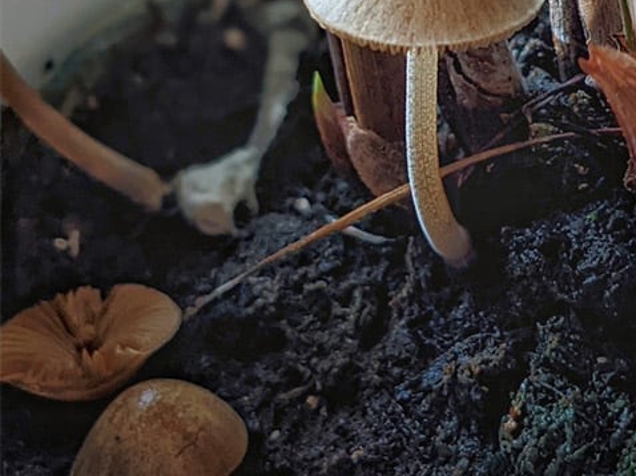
In this image, the depth of the mushroom stem seen at (429, 161) is roughly 0.225 metres.
In this image, the depth of the mushroom seen at (425, 20) is roughly 0.203 metres.
In this image, the depth of the brown stem seen at (371, 208) is roughly 0.238 metres.
The vector from the mushroom seen at (425, 20) to the brown stem seen at (371, 208) has a length of 0.043 metres.
